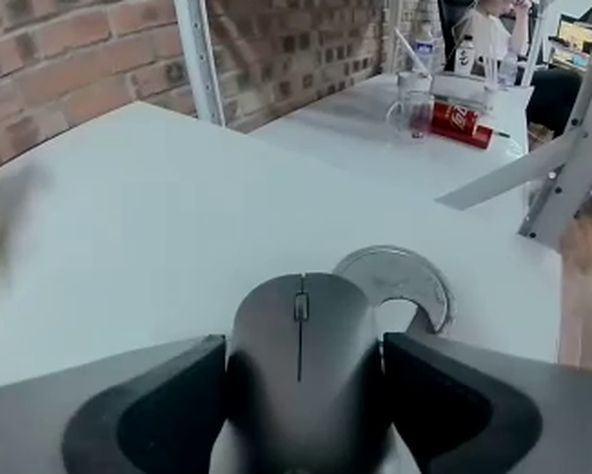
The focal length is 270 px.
Query: From the viewpoint of this shot, is the spot at (473, 97) under 150cm away? True or false?
Result: true
Query: Which object, the spot at (407, 306) or the spot at (384, 146), has more distance to the camera?
Result: the spot at (384, 146)
Query: the camera and the spot at (198, 282) less than 20cm apart? True or false?
Result: true
Query: Which sits further from the lens, the spot at (498, 193) or the spot at (355, 124)?
Result: the spot at (355, 124)
Query: Give an estimate of the distance between the spot at (498, 193) and the spot at (473, 97).
Result: 63.4cm
